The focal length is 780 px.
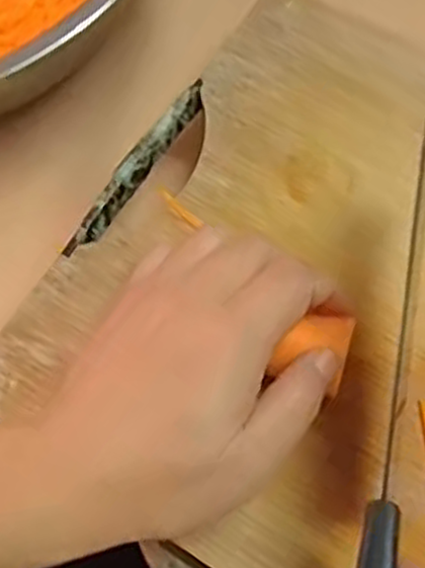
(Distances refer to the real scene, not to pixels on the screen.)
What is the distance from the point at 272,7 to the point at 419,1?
13.2 centimetres

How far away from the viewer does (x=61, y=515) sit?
0.955ft

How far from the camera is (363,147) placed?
412mm

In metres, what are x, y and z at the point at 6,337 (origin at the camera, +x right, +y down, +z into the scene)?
(-0.102, 0.027, 0.389)

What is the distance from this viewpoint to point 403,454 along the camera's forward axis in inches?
14.04

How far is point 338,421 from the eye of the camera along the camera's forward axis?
0.36m

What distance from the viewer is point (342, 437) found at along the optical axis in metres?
0.35

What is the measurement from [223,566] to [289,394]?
93 mm

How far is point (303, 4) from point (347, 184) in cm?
12.8

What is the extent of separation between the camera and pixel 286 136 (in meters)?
0.42

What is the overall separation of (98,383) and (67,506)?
49mm

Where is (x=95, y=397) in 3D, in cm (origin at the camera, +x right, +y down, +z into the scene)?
(-4.6, 4.5, 30.8)

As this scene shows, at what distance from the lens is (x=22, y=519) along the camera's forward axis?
291mm

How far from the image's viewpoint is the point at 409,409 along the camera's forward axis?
1.181 feet

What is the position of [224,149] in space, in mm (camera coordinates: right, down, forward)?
(7, -72, 419)

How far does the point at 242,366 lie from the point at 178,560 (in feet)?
0.38

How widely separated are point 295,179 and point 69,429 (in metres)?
0.18

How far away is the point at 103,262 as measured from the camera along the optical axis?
0.40 metres
